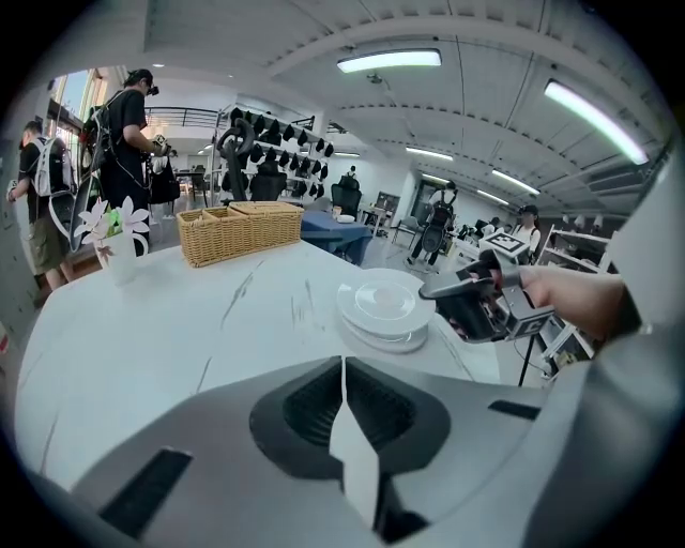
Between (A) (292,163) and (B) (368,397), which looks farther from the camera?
(A) (292,163)

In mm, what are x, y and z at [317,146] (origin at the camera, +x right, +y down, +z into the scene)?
(-471, -2551, 2641)

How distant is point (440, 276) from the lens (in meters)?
0.223

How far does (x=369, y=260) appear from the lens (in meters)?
2.678

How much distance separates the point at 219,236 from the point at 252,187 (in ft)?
7.247

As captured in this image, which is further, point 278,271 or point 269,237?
point 269,237

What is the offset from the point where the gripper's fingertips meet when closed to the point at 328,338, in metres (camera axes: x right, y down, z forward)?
(-0.025, 0.029, 0.092)

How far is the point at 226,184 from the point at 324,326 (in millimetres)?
2611

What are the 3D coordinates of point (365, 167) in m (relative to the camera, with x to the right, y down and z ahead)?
(0.771, -3.477, 4.561)

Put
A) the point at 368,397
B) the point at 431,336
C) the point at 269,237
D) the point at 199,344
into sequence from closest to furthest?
the point at 368,397 → the point at 199,344 → the point at 431,336 → the point at 269,237

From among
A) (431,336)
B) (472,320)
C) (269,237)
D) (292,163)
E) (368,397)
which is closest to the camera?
(368,397)

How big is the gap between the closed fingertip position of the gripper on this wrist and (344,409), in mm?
86

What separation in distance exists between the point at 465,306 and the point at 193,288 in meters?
0.427

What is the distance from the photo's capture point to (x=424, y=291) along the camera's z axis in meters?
0.231

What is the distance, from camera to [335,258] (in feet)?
1.417

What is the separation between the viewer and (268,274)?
0.300 meters

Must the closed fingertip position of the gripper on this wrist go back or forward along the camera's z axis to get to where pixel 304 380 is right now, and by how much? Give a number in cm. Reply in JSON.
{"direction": "back", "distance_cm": 3.7}

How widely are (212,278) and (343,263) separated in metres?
0.292

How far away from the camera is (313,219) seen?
126.3 centimetres

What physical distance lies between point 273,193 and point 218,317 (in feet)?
6.510

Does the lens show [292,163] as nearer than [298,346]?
No

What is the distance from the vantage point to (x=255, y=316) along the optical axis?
0.673ft

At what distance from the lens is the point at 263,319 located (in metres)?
0.205

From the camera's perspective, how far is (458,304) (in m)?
0.204

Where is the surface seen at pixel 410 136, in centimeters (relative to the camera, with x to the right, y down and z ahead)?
(176.4, -357.2, 316.6)

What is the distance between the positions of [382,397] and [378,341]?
0.147 meters

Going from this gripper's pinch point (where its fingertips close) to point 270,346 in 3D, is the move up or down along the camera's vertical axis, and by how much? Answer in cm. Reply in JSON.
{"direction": "down", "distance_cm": 3.0}
